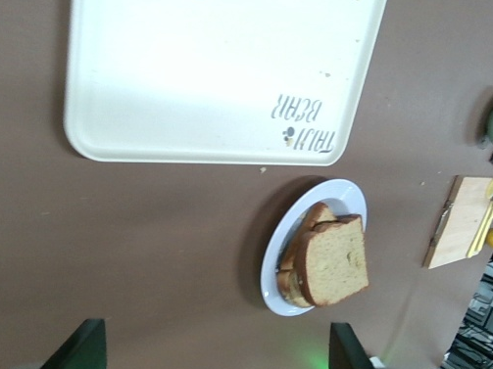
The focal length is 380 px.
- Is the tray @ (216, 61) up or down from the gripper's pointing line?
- up
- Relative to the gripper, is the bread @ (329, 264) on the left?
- no
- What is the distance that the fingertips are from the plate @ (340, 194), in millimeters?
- around 417 mm
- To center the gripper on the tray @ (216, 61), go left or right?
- left
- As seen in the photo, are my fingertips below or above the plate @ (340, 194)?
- below
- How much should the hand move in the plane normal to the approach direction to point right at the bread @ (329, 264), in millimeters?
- 129 mm to the right, 60 mm down
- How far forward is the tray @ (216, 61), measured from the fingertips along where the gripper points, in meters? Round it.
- around 0.23 m
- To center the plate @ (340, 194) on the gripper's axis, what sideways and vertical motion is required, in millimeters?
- 151 mm to the right, 34 mm up
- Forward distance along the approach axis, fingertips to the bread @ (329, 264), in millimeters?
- around 350 mm
